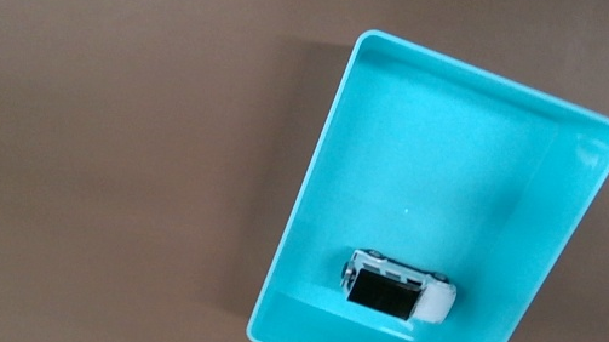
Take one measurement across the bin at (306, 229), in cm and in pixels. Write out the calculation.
True span ≈ 23.1 cm
Opposite edges: (303, 181), (546, 274)
Span in the image = √((546 − 303)² + (274 − 181)²) = 260 px
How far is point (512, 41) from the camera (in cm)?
43.6
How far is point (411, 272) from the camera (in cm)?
48.4
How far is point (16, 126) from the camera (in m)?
0.499
